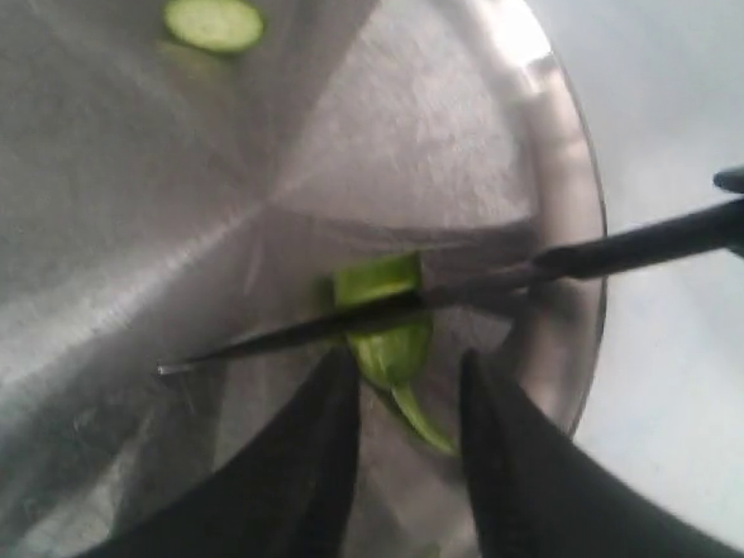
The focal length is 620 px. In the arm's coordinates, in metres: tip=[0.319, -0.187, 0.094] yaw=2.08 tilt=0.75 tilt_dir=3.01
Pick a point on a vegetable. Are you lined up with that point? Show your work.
Vegetable: pixel (206, 17)
Where the gripper would land if it went straight down: (292, 383)
Error right in the picture ≈ -0.033 m
Error up in the picture ≈ 0.099 m
Picture right, in the arm's axes = (cos(yaw), sin(yaw)) = (cos(2.08), sin(2.08)) = (-0.487, 0.873)
Picture up, in the arm's axes = (-sin(yaw), cos(yaw)) = (-0.873, -0.487)
Move = error right × picture right + error up × picture up = -0.033 × (-0.487, 0.873) + 0.099 × (-0.873, -0.487) = (-0.070, -0.077) m
Goal = tip + move = (0.319, -0.187) + (-0.070, -0.077) = (0.249, -0.264) m
Length of the move = √((-0.070)² + (-0.077)²) = 0.104 m
Lined up (within 0.02 m)? 0.104 ≥ 0.02, so no
